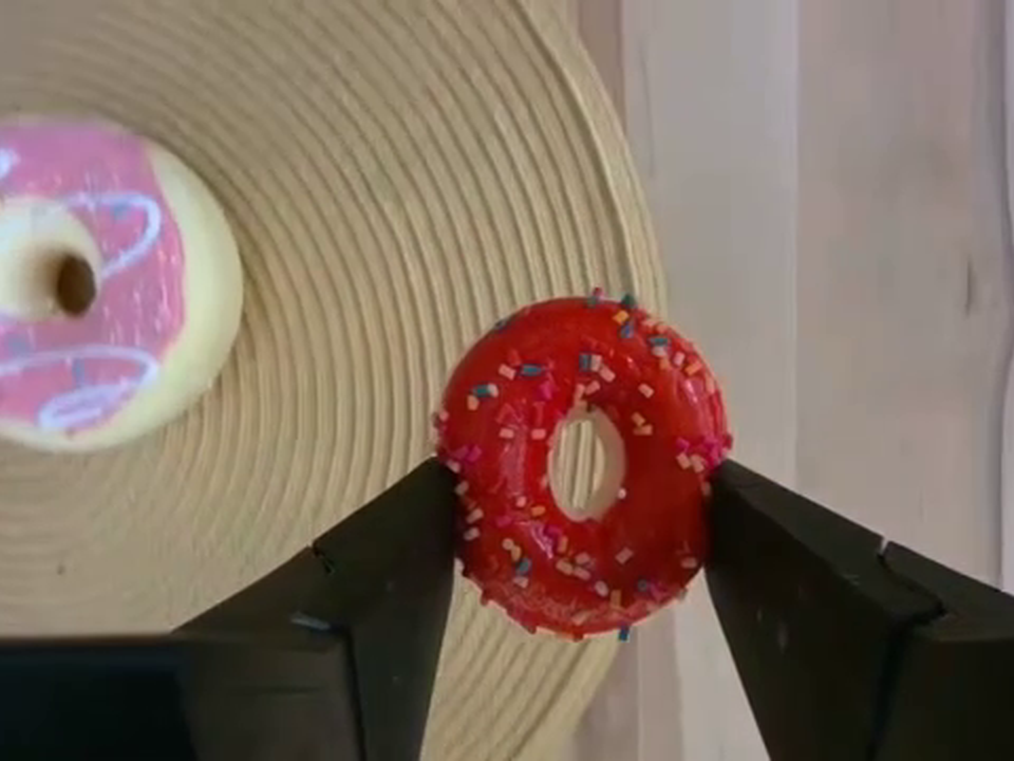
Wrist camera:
How far is the red donut at (581, 358) away from the pink donut at (36, 208)? Reply in plain English.
The red donut at (581, 358) and the pink donut at (36, 208) sit about 140 millimeters from each other.
Can you estimate how wide the red donut at (581, 358) actually is? Reply in plain English.
The red donut at (581, 358) is approximately 40 millimeters in width.
What distance is the pink donut at (36, 208) from the camera at? Reply in plain English.
The camera's distance to the pink donut at (36, 208) comes out to 158 millimeters.
